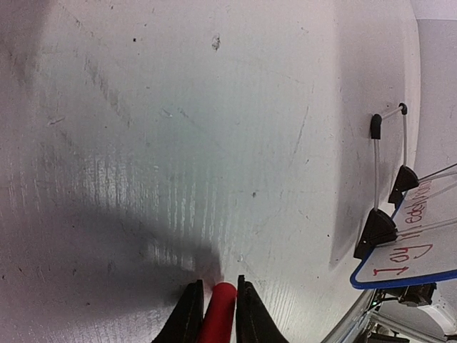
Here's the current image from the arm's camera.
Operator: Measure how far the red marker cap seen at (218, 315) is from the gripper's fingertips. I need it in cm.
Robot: 1.4 centimetres
